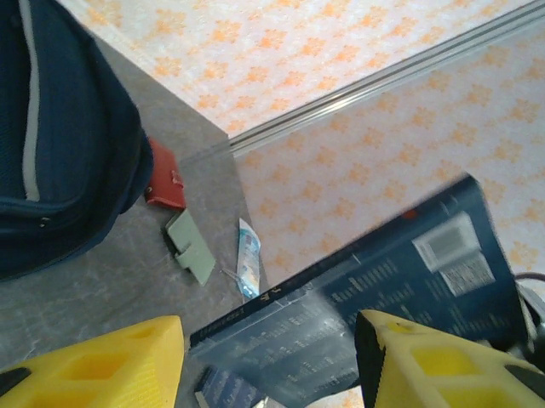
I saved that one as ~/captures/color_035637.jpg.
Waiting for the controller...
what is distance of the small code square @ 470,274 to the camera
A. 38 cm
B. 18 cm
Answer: B
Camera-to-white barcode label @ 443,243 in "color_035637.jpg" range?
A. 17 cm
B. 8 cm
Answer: A
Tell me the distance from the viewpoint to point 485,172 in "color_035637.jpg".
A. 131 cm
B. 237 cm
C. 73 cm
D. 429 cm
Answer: C
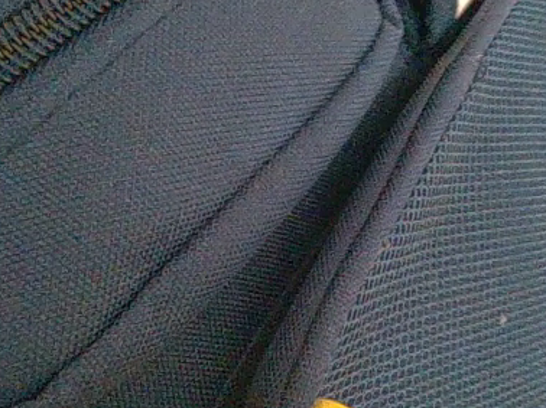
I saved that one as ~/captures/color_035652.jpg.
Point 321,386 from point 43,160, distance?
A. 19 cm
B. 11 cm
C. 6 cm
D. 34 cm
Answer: C
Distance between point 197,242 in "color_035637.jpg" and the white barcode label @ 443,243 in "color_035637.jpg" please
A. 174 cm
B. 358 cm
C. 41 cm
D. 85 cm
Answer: C
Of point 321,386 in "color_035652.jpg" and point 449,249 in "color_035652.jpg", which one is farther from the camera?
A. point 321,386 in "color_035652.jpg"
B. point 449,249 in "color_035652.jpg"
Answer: B
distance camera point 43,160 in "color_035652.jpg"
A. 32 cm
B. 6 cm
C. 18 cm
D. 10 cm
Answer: D
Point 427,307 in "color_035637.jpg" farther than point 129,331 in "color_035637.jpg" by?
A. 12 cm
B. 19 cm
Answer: A
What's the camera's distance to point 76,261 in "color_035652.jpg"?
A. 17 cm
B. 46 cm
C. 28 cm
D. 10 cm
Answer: D
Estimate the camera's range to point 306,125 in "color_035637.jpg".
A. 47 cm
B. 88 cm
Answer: B
